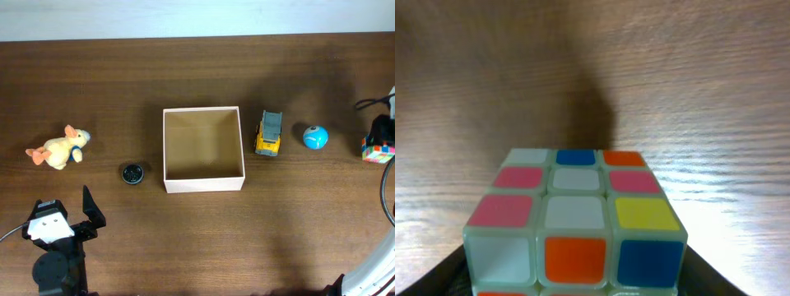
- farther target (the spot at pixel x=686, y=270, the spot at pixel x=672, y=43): The spot at pixel x=672, y=43
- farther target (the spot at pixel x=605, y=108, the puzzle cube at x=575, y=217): The spot at pixel x=605, y=108
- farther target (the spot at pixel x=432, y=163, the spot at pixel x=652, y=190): The spot at pixel x=432, y=163
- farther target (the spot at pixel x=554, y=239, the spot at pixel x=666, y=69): The spot at pixel x=666, y=69
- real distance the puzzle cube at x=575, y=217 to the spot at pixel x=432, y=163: 4 in
